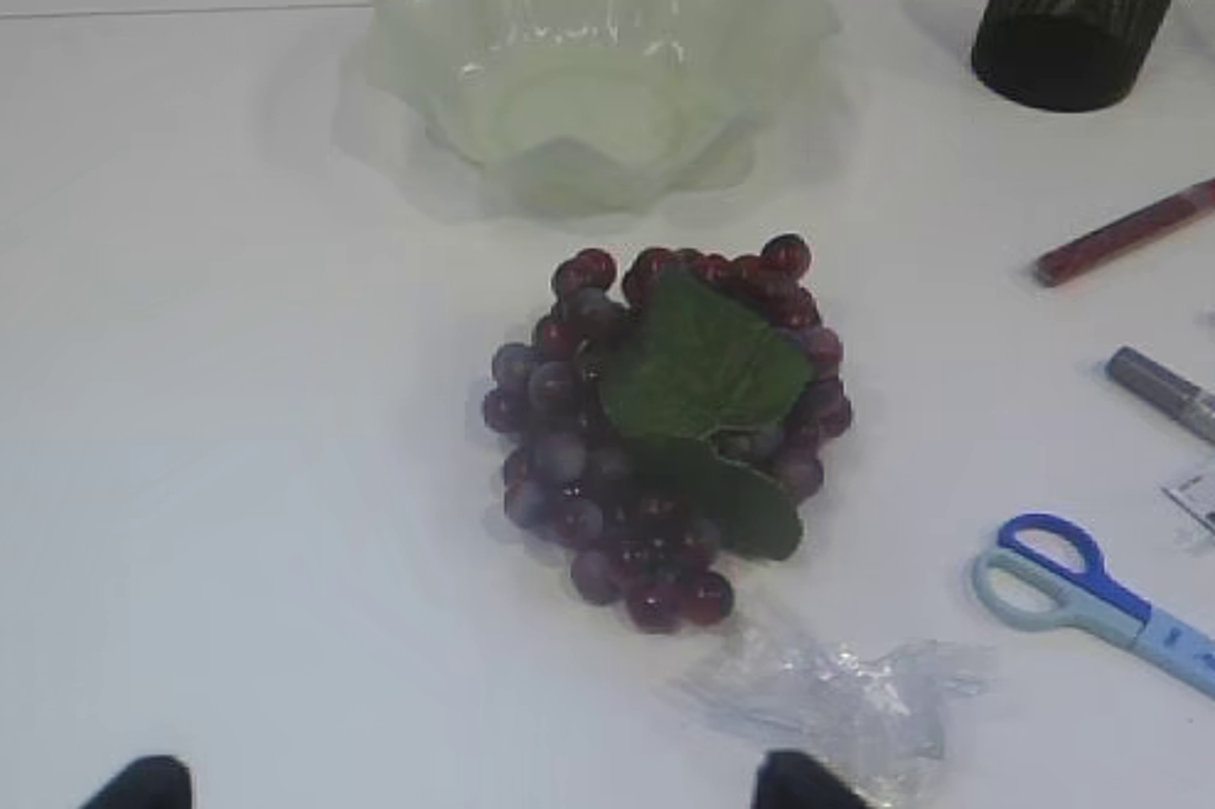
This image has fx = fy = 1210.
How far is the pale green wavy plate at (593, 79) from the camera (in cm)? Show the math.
Real size ≈ 18.9 cm
Opposite edges: (387, 93), (793, 93)
Size in pixels = 793 - 387 = 406 px
Depth = focal length * real size / size in pixels = 1210 * 18.9 / 406 = 56.3 cm
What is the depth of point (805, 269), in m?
0.456
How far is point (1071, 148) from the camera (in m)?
0.573
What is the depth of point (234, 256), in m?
0.542
